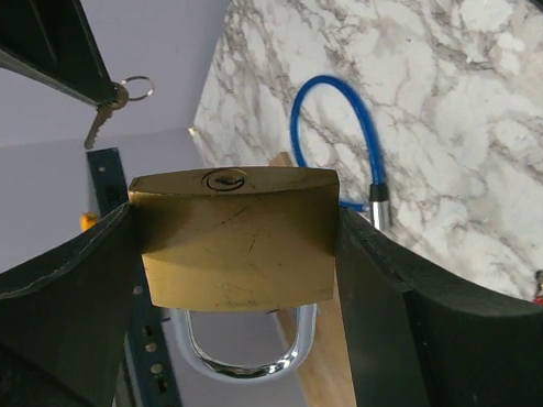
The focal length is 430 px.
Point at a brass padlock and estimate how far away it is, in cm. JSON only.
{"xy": [236, 238], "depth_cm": 13.4}
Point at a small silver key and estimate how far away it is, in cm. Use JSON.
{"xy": [104, 111], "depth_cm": 25.6}
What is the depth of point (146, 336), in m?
0.50
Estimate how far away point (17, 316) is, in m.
0.07
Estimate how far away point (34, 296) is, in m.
0.07
